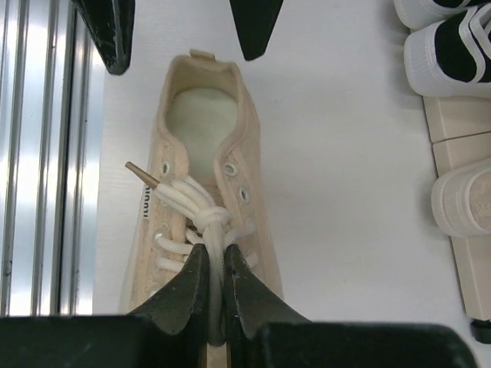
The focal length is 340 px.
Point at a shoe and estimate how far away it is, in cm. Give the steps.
Position in the image: (469, 194)
Opposite edges: (468, 165), (468, 236)
Size in the image = 236 - 165 = 71 px
Actual size ~ 8.1 cm
Depth = focal length * actual size / size in the image = 340 * 8.1 / 71 = 38.8 cm
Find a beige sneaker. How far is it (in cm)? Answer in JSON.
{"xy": [206, 129], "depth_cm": 21.2}
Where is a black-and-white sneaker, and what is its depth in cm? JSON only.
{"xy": [454, 56], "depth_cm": 35.0}
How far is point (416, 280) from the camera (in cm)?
43.1
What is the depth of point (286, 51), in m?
0.411
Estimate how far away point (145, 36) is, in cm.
38.2
